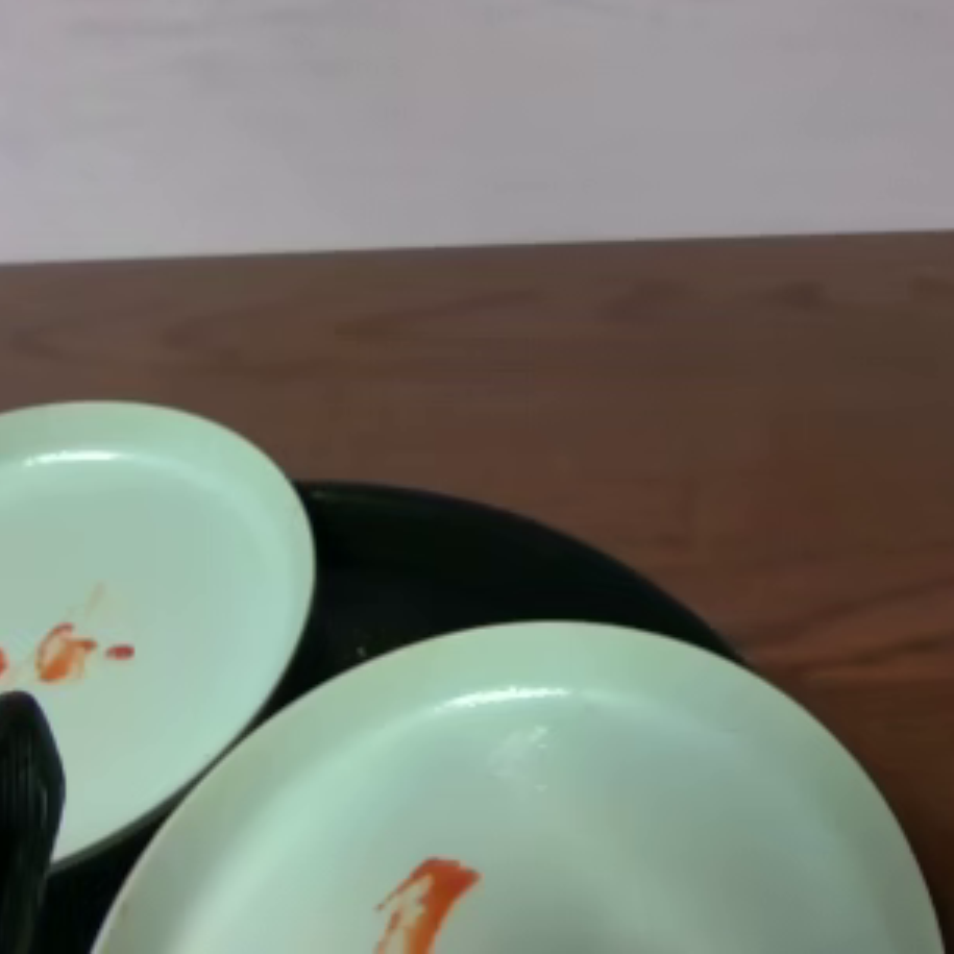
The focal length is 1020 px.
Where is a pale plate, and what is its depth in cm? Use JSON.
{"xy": [558, 761], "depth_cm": 28.2}
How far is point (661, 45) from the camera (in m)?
0.543
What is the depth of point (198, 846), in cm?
25.5
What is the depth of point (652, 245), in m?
0.599
